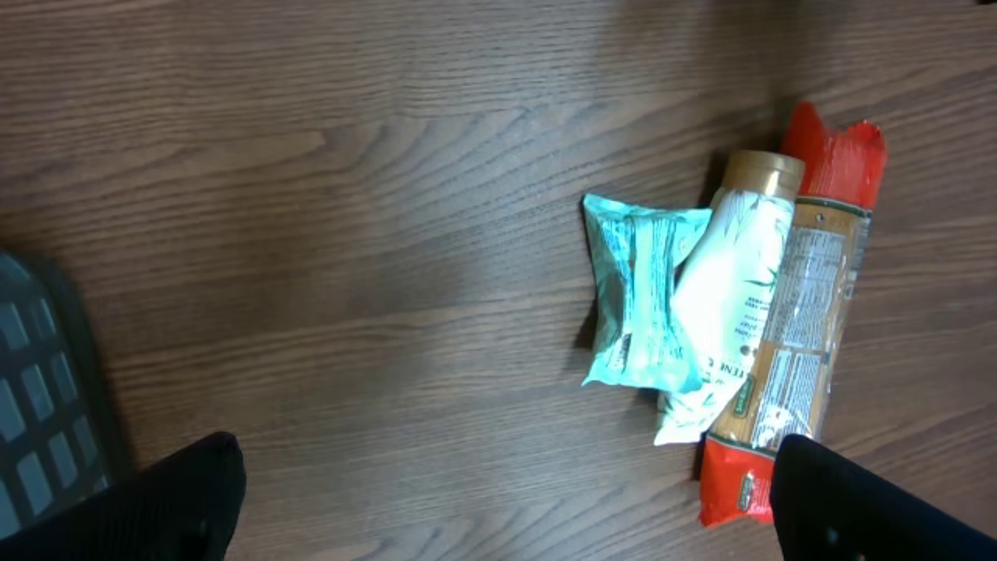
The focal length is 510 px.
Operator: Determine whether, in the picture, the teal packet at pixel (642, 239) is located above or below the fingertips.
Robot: above
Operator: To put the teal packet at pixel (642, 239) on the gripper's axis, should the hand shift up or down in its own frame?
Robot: down
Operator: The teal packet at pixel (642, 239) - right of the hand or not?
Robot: yes
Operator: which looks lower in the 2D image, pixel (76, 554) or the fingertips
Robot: pixel (76, 554)
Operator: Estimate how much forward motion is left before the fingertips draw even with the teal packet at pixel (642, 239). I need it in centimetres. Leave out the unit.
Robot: 23.1
